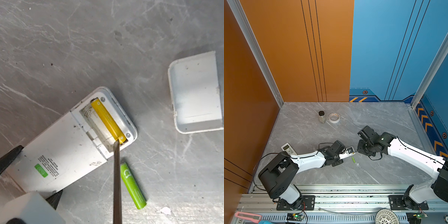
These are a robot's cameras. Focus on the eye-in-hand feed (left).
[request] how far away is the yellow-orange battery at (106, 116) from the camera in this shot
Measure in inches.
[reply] 7.7 in.
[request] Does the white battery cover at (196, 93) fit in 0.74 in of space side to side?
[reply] No.
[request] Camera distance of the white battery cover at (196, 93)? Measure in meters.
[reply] 0.185 m.
